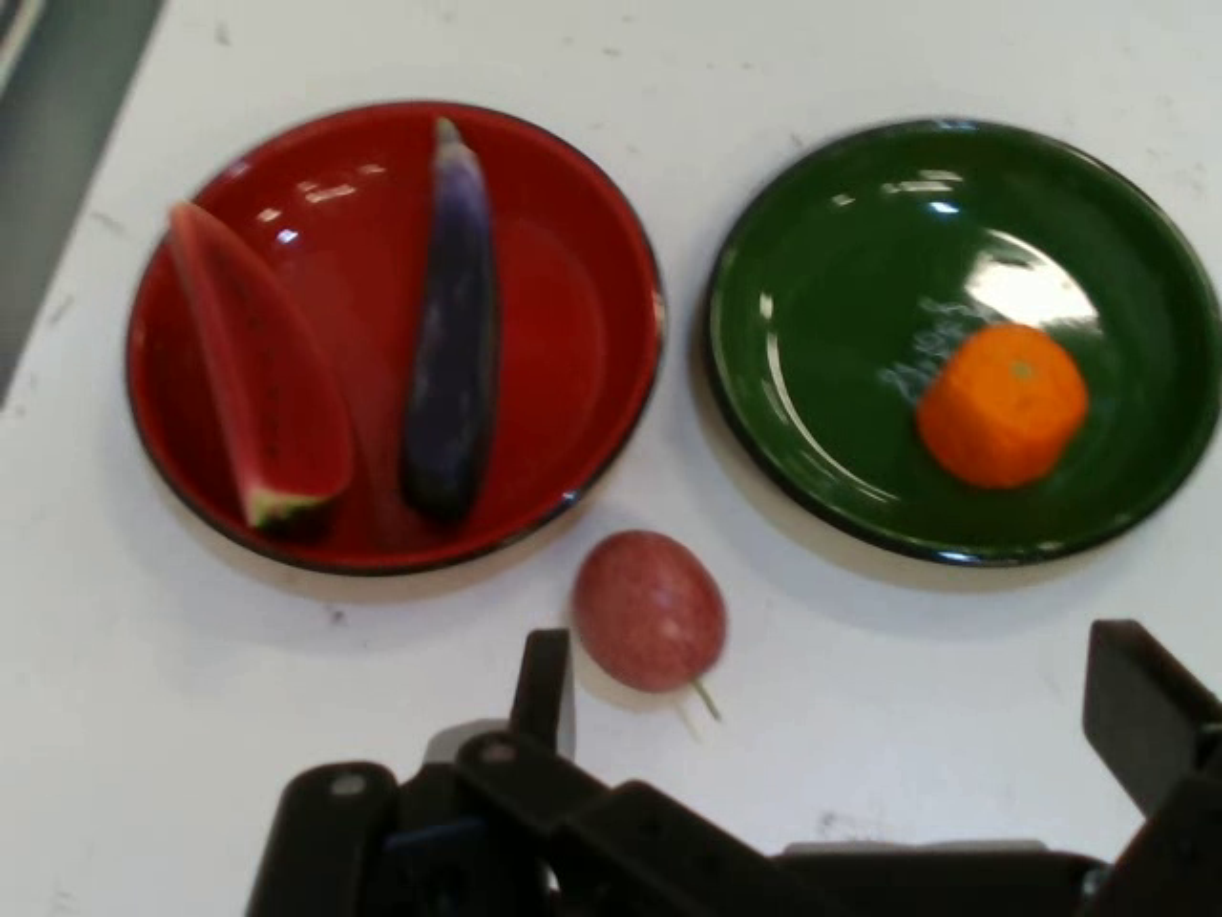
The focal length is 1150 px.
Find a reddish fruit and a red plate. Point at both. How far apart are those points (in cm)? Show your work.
Reddish fruit: at (650, 612), depth ≈ 43.6 cm
Red plate: at (571, 285), depth ≈ 55.9 cm
Offset in the image plane ≈ 14.6 cm
Depth offset = 55.9 − 43.6 = 12.3 cm
Total distance = √(offset in the image plane² + depth offset²) = √(14.6² + 12.3²) = 19.1 cm
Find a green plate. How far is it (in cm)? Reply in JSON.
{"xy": [820, 383], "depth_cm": 53.2}
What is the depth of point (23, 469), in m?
0.536
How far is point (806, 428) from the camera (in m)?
0.522
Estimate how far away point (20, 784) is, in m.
0.474
